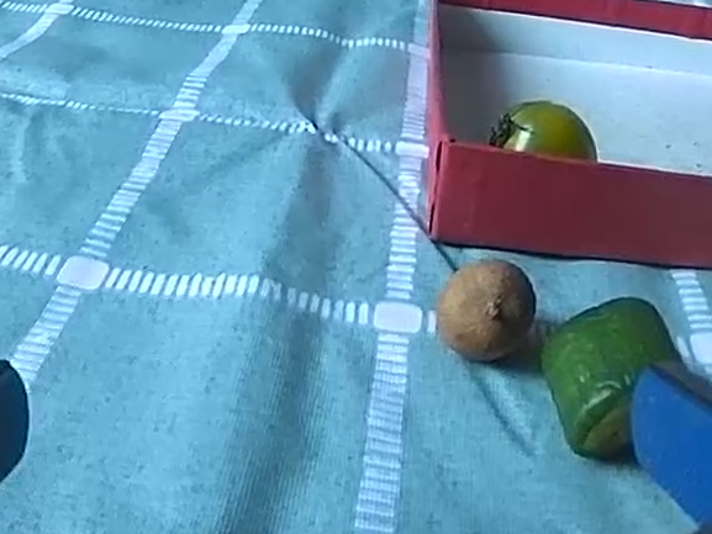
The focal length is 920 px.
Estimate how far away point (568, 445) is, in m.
0.20
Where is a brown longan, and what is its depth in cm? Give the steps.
Pixel: (486, 310)
Endpoints: (484, 258), (484, 363)
Apparent size = 363 - 258 = 105 px
Actual size ≈ 2.6 cm
Distance = focal length · actual size / apparent size = 920 · 2.6 / 105 = 22.8 cm
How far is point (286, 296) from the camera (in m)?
0.25
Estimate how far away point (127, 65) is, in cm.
38.5
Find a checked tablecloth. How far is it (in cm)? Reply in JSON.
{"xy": [64, 156], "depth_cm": 31.0}
